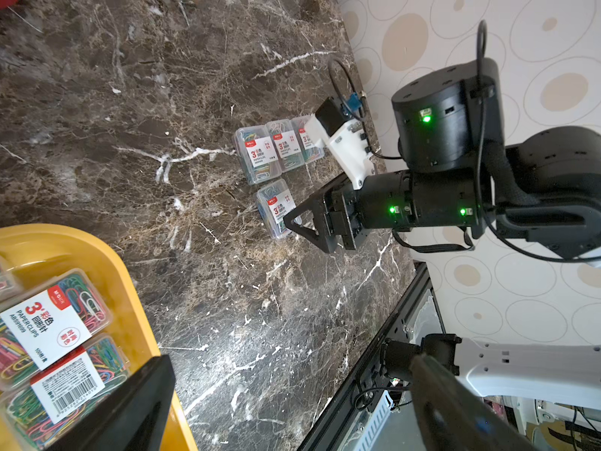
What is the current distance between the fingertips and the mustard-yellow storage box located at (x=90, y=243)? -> 165 mm.
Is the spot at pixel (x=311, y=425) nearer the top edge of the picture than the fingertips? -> No.
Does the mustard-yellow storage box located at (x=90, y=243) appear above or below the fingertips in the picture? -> Above.
